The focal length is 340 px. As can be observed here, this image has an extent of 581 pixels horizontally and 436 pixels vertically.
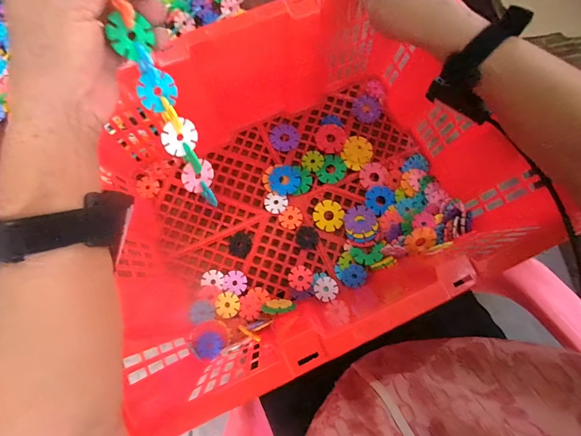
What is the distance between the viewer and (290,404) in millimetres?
492

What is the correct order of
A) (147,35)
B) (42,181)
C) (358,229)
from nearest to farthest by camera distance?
(42,181), (147,35), (358,229)

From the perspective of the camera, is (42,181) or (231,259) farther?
(231,259)

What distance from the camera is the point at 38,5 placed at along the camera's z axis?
0.188m

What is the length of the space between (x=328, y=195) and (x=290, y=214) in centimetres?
6.1

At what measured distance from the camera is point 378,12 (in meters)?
0.342

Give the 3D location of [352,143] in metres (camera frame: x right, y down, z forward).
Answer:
(0.091, -0.109, 0.492)

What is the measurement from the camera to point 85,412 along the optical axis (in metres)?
0.203

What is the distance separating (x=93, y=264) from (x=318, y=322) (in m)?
0.283

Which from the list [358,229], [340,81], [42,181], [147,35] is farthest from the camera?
[340,81]

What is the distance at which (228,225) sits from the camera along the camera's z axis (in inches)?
18.38

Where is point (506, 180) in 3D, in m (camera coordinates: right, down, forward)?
(0.248, -0.043, 0.388)

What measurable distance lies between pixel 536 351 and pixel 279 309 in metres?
0.254

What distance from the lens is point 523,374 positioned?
0.823 ft

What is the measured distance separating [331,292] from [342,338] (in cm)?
15.6

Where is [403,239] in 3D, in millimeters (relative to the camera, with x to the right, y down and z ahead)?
(145, 27, 435)

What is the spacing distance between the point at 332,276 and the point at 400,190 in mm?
153

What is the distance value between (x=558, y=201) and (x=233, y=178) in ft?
1.207

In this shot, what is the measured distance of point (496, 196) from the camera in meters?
0.410

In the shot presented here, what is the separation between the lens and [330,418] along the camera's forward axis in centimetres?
28.9

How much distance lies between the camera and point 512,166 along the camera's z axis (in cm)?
36.9

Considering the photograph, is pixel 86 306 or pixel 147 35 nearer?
pixel 86 306
